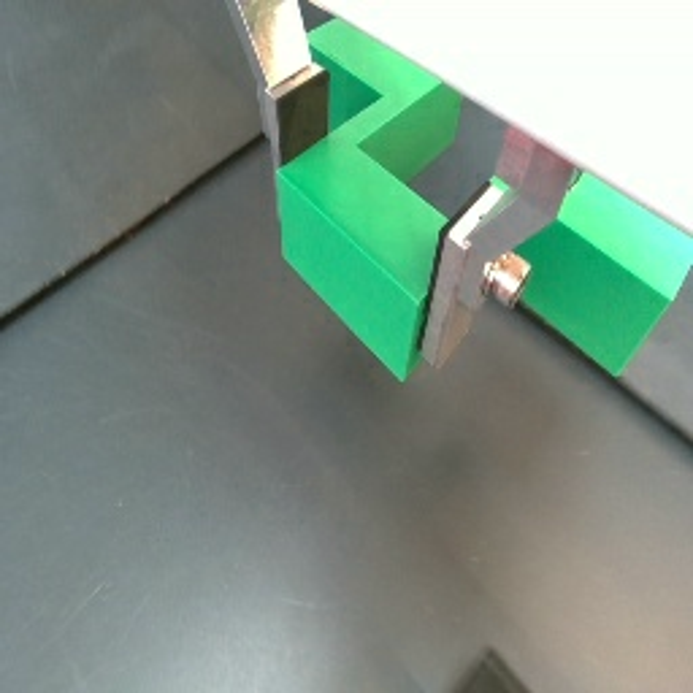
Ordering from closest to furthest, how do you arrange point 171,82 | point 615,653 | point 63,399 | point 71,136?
point 615,653 < point 63,399 < point 71,136 < point 171,82

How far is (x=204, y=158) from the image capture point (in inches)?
12.08

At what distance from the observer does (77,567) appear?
19.0 centimetres

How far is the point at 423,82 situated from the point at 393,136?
28mm

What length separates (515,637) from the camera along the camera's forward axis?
0.593ft

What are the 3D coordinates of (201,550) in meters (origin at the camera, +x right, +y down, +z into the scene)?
(-0.063, 0.070, 0.195)

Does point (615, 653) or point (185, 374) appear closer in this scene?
point (615, 653)

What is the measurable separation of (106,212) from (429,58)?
25.8 cm

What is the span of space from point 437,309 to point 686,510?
179mm

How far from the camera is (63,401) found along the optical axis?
0.748 ft

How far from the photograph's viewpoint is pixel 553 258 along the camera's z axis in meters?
0.15

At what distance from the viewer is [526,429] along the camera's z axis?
22.7 cm

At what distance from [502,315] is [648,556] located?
0.390 feet

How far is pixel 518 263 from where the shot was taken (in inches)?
4.43

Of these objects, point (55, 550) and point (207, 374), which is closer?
point (55, 550)

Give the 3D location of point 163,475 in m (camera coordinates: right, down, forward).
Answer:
(-0.087, 0.047, 0.211)

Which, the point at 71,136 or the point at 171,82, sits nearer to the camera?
the point at 71,136

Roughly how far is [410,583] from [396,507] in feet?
0.09

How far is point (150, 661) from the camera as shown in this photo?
0.17 m

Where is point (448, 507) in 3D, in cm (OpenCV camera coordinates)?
(5.3, 5.8, 20.6)

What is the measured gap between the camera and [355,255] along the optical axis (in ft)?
0.46

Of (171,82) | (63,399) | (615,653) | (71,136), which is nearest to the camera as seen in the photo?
(615,653)

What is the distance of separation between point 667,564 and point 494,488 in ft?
0.27
